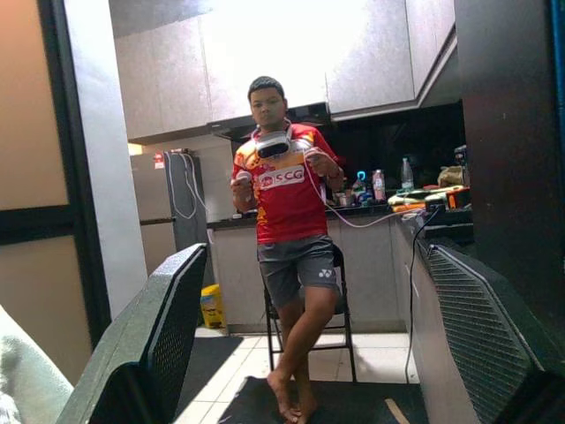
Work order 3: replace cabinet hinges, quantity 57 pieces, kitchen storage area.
Question: What distance is pixel [251, 171] from the camera at?
Answer: Pixel [251, 171] has a depth from the camera of 1.464m.

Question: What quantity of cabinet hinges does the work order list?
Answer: 57 pieces

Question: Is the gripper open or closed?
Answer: Open

Question: Given pixel [520, 342] and the person at [287, 266], return the one farther from the camera.
Answer: For pixel [520, 342] versus the person at [287, 266], the deeper object is the person at [287, 266].

Question: Depth to pixel [328, 261], please.
Answer: The scene depth at pixel [328, 261] is 1.338m.

Question: Pixel [544, 374] — depth?
Answer: In this image, the depth of pixel [544, 374] is roughly 0.067m.

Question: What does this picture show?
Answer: A barefoot person in a red and yellow jersey and grey shorts is in a kitchen in front of a black folding chair, seen between two dark gripper jaws.

